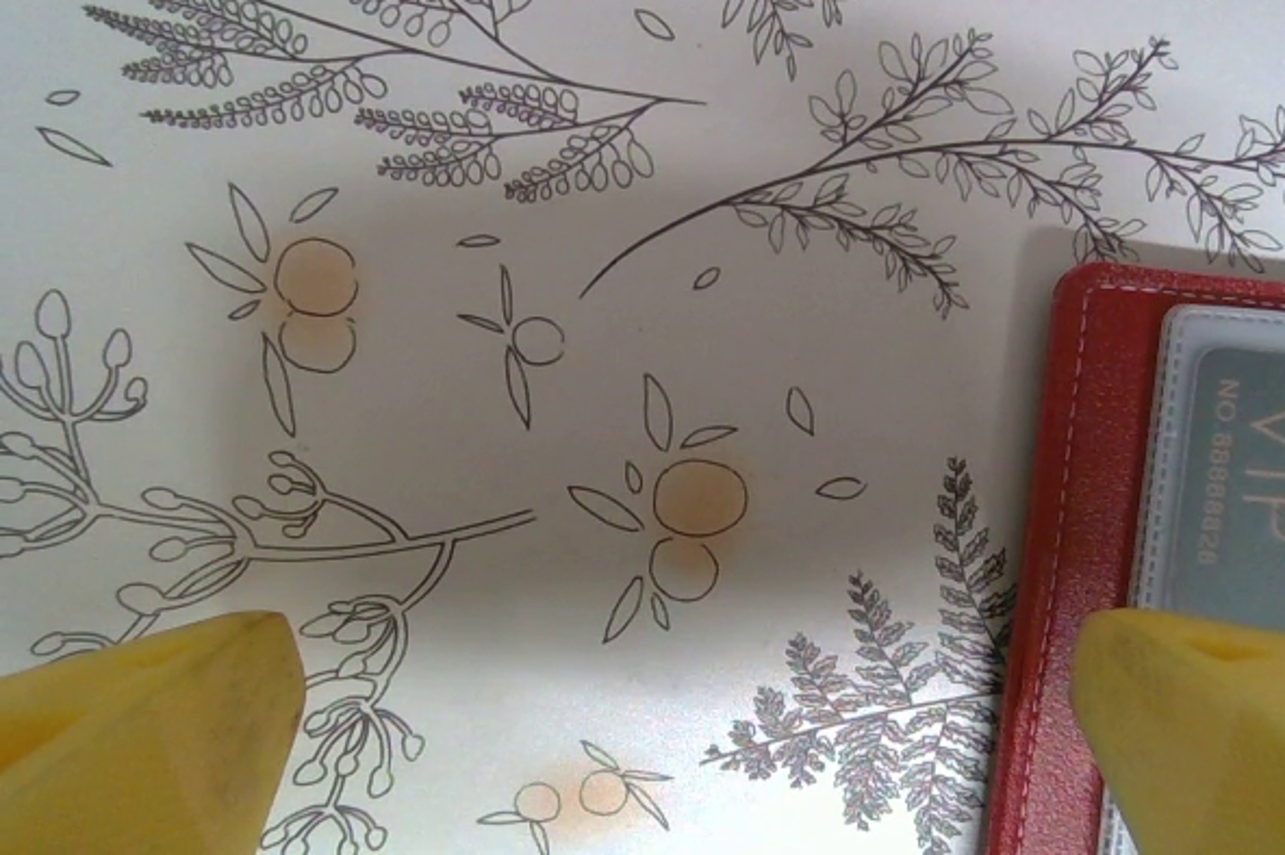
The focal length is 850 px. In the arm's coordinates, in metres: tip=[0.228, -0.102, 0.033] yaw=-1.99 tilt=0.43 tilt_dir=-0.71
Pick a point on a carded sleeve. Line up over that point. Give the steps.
Carded sleeve: pixel (1281, 465)
Where the gripper would land: (696, 580)
Error right in the picture ≈ 0.078 m
Error up in the picture ≈ 0.015 m
Picture right, in the arm's axes = (cos(yaw), sin(yaw)) = (cos(-1.99), sin(-1.99)) = (-0.407, -0.913)
Picture up, in the arm's axes = (-sin(yaw), cos(yaw)) = (0.913, -0.407)
Move = error right × picture right + error up × picture up = 0.078 × (-0.407, -0.913) + 0.015 × (0.913, -0.407) = (-0.018, -0.077) m
Target = tip + move = (0.228, -0.102) + (-0.018, -0.077) = (0.210, -0.179) m
Distance to move = √((-0.018)² + (-0.077)²) = 0.079 m
Lined up to begin with (within 0.02 m)? 0.079 ≥ 0.02, so no
